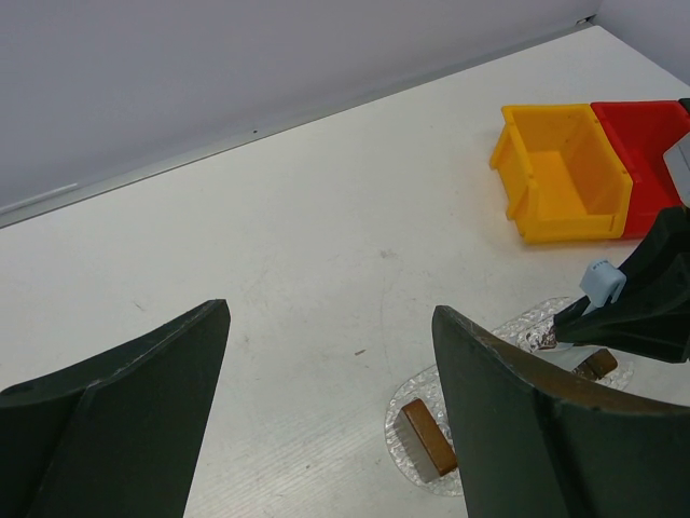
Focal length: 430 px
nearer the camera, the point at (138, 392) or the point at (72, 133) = the point at (138, 392)
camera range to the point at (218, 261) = 51.3 cm
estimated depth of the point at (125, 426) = 8.2 cm
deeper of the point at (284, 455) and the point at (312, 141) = the point at (312, 141)
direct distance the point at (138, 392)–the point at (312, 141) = 56.9 cm
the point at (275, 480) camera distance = 39.2 cm
